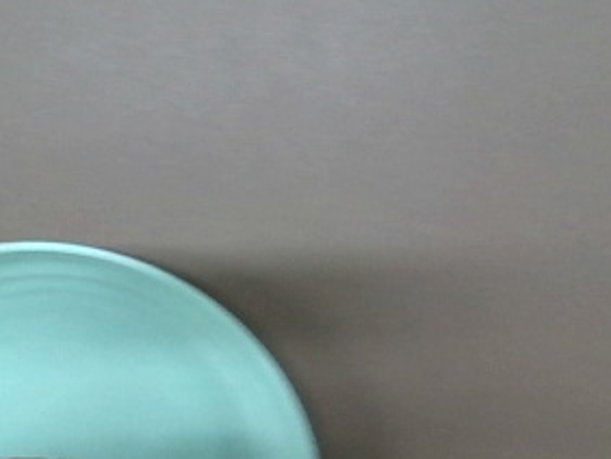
- 3D dist pixel (x=369, y=410) to pixel (x=59, y=280): 13 cm
- range to pixel (x=24, y=282): 30 cm
- pixel (x=484, y=228) camera range: 31 cm
- pixel (x=536, y=442) depth from viewpoint: 32 cm
- pixel (x=68, y=161) camera depth: 30 cm
- 3D dist pixel (x=24, y=282) to pixel (x=484, y=228): 17 cm
